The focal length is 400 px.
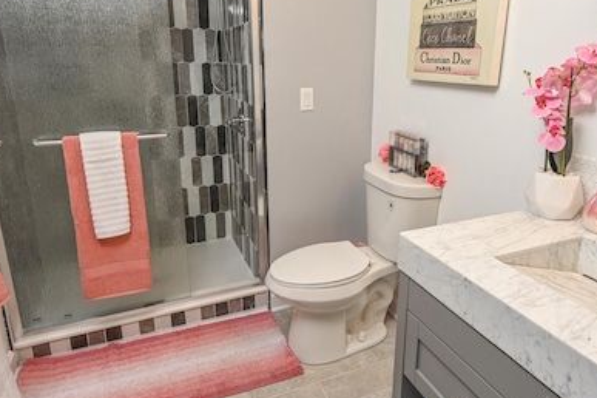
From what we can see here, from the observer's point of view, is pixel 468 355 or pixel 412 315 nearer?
pixel 468 355

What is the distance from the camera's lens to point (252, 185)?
6.85 ft

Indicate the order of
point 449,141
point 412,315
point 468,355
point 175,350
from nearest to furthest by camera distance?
point 468,355 → point 412,315 → point 449,141 → point 175,350

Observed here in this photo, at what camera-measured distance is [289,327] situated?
2032 mm

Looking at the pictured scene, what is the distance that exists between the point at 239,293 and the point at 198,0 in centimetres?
169

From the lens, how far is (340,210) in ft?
7.08

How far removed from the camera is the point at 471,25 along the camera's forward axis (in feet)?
4.30

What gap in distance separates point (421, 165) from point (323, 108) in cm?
57

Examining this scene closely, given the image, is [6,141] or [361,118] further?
[361,118]

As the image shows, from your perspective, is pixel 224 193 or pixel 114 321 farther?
pixel 224 193

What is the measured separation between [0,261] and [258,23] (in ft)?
4.87

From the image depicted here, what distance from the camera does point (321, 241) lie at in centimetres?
219

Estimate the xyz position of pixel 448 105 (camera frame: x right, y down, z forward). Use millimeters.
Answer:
(595, -373, 1527)

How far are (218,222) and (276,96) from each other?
1.25 metres

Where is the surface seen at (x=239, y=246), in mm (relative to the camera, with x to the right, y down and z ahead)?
(-362, 284, 2641)

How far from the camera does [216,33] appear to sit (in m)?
2.42

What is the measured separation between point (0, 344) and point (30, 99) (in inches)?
35.8

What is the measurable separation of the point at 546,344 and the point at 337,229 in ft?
5.13

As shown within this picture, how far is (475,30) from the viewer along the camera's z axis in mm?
1296

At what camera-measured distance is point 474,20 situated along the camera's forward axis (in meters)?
1.30

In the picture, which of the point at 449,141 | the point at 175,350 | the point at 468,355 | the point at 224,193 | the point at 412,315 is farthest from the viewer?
the point at 224,193

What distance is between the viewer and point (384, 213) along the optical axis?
174 cm

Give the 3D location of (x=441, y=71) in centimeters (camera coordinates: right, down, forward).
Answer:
(56, -50, 149)
